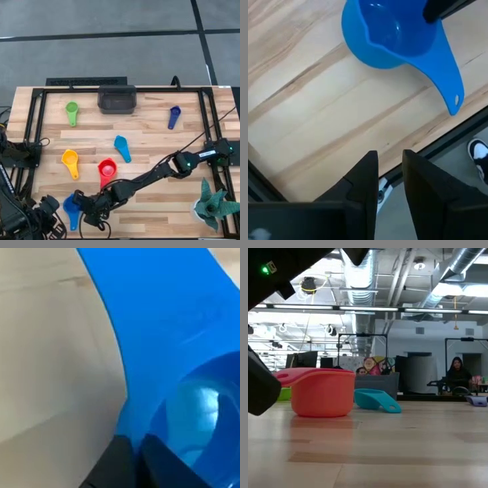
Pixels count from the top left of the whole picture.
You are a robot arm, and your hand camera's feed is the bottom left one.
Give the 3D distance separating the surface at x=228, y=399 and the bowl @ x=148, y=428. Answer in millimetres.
My estimate is 48 mm.
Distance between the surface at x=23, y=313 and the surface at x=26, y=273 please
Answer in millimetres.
Looks like 14 mm.
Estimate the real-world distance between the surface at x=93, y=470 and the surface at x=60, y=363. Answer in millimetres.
Close to 58 mm.
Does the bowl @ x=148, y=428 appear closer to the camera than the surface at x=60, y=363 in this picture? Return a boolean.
True
